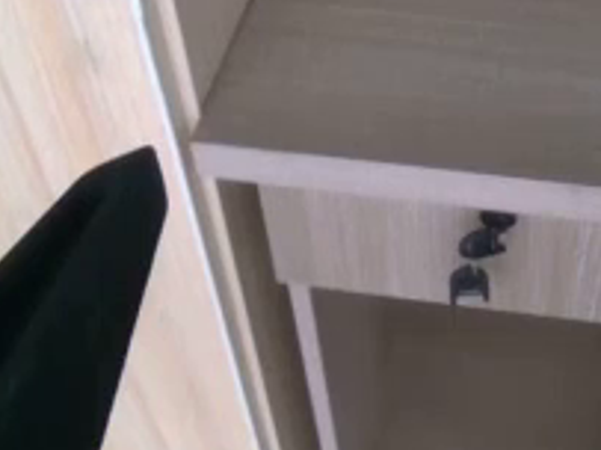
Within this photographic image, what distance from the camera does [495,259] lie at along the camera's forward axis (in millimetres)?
562

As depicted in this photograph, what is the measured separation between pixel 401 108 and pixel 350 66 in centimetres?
4.5

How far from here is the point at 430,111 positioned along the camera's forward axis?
53.7 cm

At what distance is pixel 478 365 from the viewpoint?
3.441ft

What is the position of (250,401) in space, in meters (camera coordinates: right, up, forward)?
(-0.035, -0.134, 0.749)

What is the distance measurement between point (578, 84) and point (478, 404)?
556 millimetres

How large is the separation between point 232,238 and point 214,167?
0.079m

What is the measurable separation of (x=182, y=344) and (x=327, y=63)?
239mm

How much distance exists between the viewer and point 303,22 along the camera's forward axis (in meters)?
0.594

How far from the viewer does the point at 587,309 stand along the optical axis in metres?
0.589

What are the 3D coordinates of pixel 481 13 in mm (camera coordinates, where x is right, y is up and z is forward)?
(111, 128, 587)

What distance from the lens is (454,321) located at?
108.3 cm

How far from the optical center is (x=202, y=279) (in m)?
0.630

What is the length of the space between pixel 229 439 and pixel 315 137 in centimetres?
35.4

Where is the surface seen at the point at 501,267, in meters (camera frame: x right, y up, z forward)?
(0.121, -0.027, 0.571)

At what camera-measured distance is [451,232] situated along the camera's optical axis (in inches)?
21.67

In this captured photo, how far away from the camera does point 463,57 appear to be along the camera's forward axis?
0.563m

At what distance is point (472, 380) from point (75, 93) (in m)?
0.639
